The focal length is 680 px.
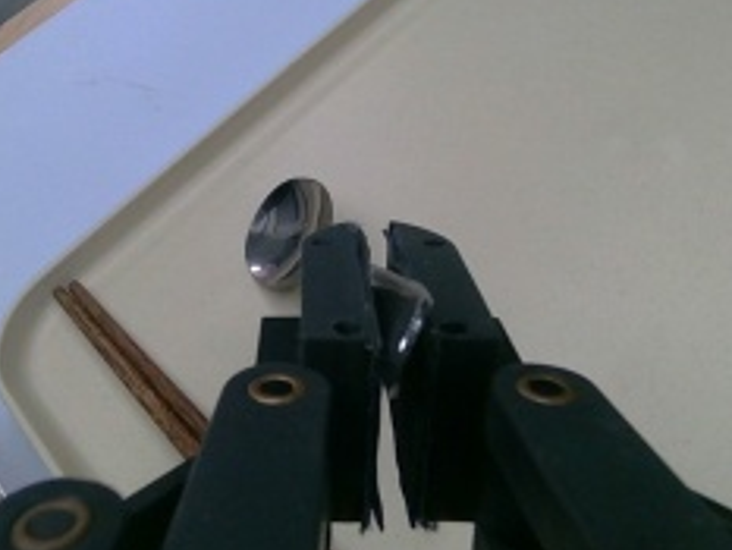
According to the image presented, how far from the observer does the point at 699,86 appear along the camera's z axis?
8.98 inches

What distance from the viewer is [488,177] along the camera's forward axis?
8.90 inches

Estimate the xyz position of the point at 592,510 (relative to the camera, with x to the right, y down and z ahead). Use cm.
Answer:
(1.8, 1.8, 5.6)

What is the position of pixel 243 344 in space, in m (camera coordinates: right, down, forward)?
(-0.038, 0.021, 0.207)

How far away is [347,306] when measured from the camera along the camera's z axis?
8.4cm

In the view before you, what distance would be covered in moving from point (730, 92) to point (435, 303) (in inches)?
7.25

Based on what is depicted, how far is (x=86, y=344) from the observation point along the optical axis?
8.76 inches

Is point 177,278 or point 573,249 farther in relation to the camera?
point 177,278

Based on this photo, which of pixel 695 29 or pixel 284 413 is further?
pixel 695 29

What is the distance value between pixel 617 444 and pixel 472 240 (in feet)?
0.49

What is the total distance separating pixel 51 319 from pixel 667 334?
0.19 meters

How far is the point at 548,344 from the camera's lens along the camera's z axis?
0.18 m

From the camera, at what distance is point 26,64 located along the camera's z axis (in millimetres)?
364

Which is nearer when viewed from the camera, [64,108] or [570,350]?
[570,350]

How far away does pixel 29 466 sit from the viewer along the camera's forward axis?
20.0 centimetres

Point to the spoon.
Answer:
(287, 231)

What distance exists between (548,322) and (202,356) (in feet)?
0.33

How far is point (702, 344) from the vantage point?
17.6cm
